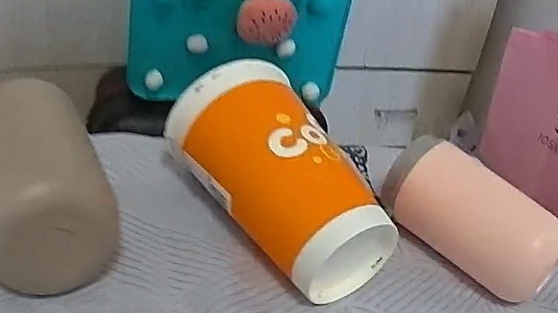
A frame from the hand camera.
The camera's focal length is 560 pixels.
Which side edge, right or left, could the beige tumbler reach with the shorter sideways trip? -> left
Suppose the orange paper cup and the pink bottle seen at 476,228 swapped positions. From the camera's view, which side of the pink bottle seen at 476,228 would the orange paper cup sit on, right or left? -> right
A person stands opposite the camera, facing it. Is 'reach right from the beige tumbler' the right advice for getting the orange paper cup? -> no
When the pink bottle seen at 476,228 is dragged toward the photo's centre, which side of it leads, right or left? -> left
